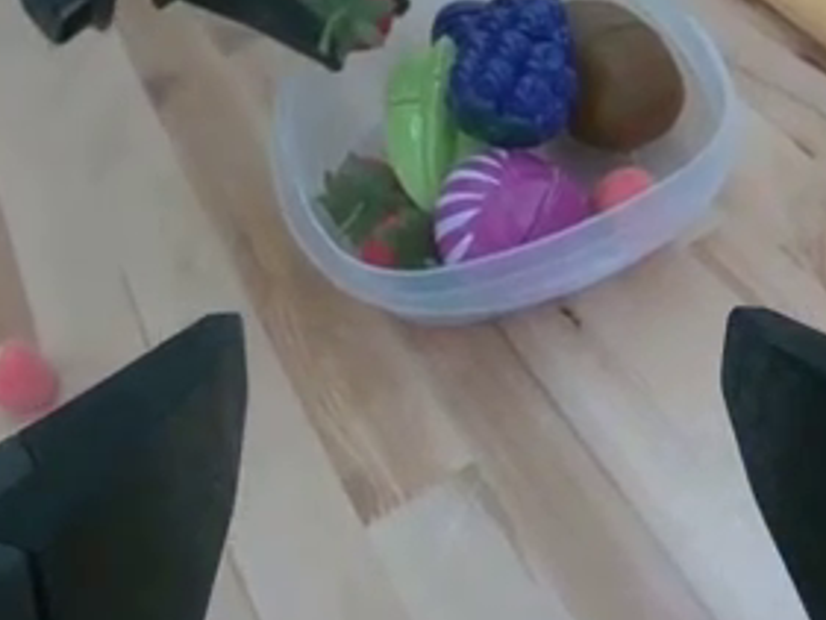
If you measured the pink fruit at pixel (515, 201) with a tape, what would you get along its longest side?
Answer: 5.1 cm.
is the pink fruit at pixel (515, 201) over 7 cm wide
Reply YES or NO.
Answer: NO.
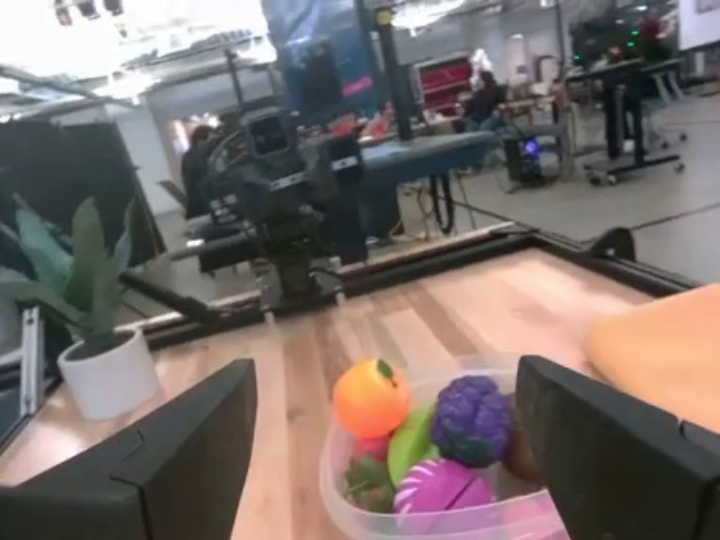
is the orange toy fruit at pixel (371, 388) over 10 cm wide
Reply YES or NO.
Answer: NO.
